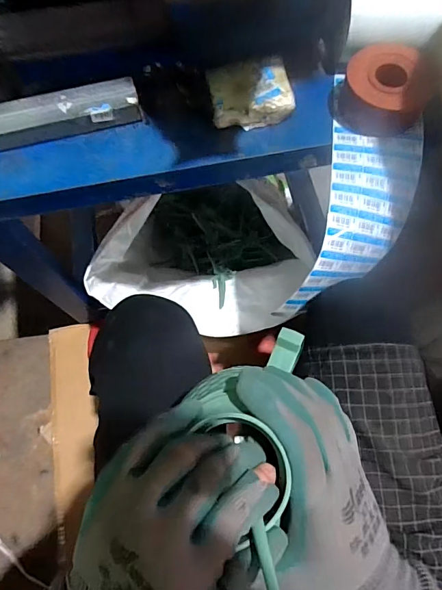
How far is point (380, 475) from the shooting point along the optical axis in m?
0.39

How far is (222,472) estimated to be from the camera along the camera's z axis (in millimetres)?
234

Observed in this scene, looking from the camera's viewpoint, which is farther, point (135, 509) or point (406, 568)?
point (406, 568)

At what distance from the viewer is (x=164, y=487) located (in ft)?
0.74

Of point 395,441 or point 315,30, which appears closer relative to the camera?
point 395,441

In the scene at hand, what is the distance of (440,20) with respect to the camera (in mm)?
465

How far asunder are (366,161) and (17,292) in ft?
3.41

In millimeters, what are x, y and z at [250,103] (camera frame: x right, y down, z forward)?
(34, -227, 471)

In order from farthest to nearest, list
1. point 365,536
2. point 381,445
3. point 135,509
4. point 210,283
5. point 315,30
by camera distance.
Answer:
point 210,283
point 315,30
point 381,445
point 365,536
point 135,509

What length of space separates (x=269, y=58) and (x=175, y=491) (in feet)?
1.62

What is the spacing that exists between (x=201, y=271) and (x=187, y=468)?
753 millimetres

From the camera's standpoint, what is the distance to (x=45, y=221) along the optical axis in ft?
3.92

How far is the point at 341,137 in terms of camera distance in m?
0.49

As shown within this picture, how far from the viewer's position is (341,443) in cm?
27.7

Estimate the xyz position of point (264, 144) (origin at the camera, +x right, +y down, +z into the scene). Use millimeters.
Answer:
(53, -183, 486)

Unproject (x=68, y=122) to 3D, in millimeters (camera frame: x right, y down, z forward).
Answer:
(-186, -209, 485)

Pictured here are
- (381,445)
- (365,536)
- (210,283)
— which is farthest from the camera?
(210,283)

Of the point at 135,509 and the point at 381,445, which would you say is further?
the point at 381,445

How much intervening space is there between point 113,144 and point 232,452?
397 millimetres

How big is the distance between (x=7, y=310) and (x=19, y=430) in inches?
15.38

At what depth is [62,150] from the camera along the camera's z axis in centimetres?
49.1

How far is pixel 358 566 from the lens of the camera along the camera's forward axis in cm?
23.5

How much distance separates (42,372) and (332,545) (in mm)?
850
